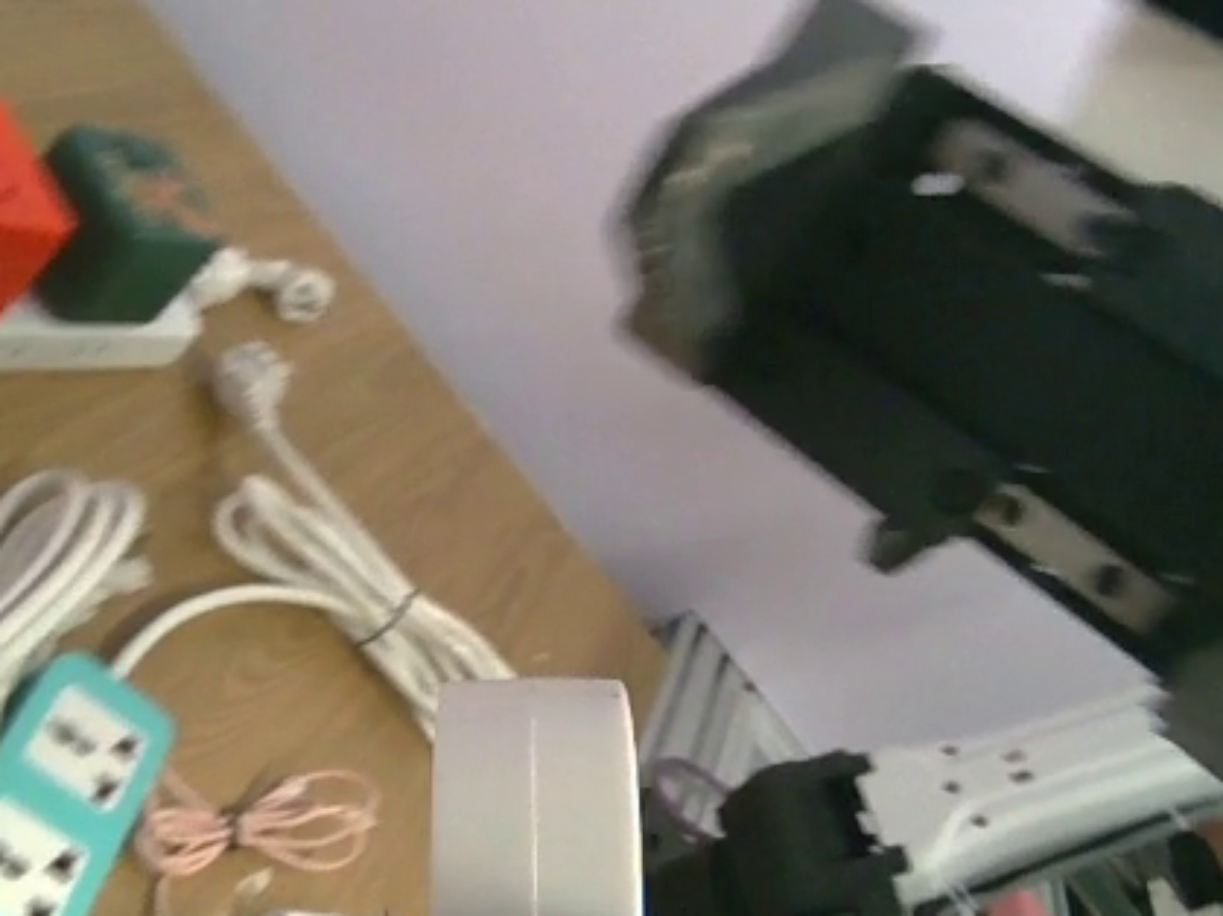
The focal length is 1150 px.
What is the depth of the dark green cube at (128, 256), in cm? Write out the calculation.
True size ~ 7.4 cm
Edge pixels: (124, 322), (137, 135)
Apparent size = sqrt((137 - 124)**2 + (322 - 135)**2) = 187 px
Depth = focal length * true size / apparent size = 1150 * 7.4 / 187 = 45.5 cm
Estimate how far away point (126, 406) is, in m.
0.513
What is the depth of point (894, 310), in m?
0.198
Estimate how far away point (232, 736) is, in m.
0.461
